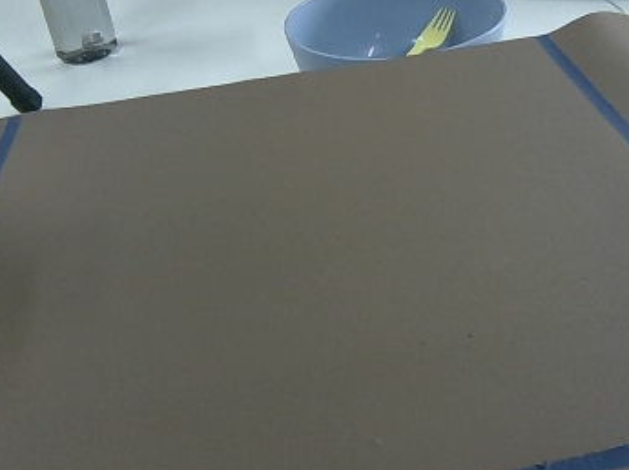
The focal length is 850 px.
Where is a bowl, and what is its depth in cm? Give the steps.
Position in the image: (365, 22)
Opposite edges: (287, 33), (503, 2)
Size in the image = √((503 - 287)² + (33 - 2)²) = 218 px
True size ≈ 19.4 cm
Depth = focal length × true size / size in the image = 850 × 19.4 / 218 = 75.6 cm
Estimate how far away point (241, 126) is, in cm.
57.8
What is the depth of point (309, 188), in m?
0.506
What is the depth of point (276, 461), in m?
0.338
